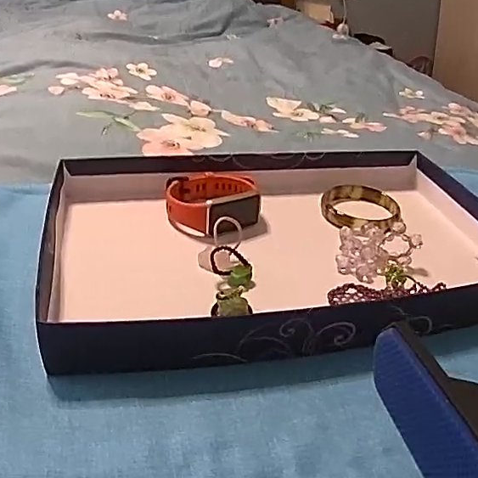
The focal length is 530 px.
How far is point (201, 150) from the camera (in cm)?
63.3
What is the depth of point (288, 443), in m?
0.195
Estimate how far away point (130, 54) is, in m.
1.093
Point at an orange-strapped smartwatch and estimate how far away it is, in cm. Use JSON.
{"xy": [230, 200], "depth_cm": 34.0}
